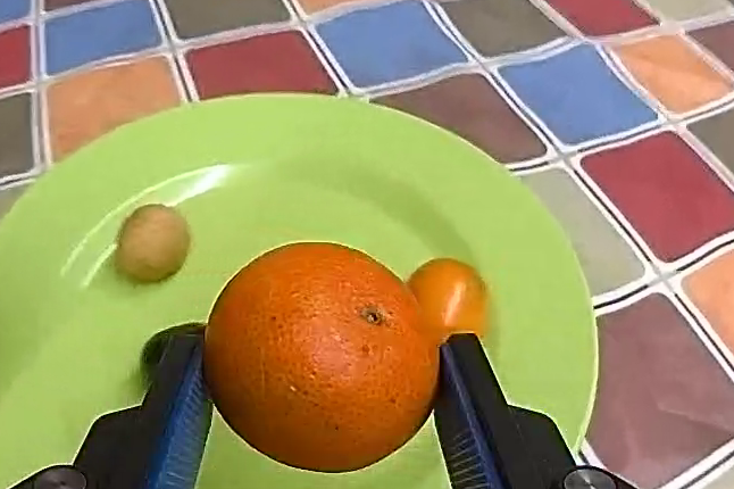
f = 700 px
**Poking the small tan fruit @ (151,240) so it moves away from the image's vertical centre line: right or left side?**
right

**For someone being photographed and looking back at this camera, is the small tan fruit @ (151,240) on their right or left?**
right

